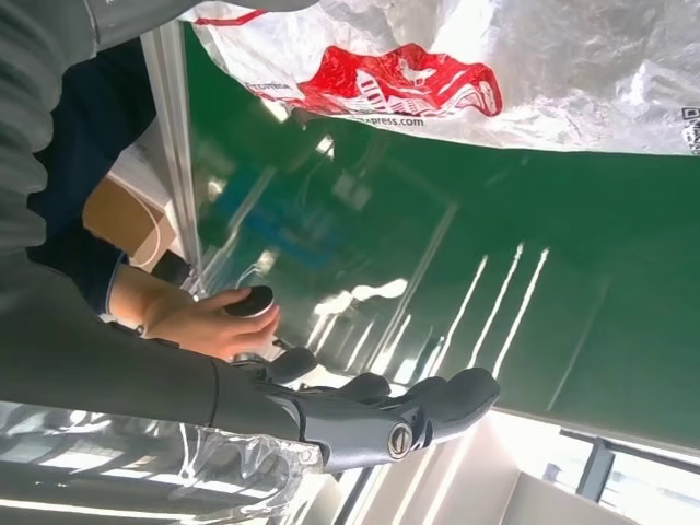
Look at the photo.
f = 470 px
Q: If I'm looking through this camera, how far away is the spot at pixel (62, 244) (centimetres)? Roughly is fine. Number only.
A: 82
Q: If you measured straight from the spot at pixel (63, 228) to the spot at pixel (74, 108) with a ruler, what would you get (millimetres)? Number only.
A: 206
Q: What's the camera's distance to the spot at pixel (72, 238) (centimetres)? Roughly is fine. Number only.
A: 83
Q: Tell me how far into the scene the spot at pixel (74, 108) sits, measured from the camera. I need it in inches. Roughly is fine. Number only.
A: 31
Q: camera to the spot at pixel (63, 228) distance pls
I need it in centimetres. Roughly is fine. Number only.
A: 84
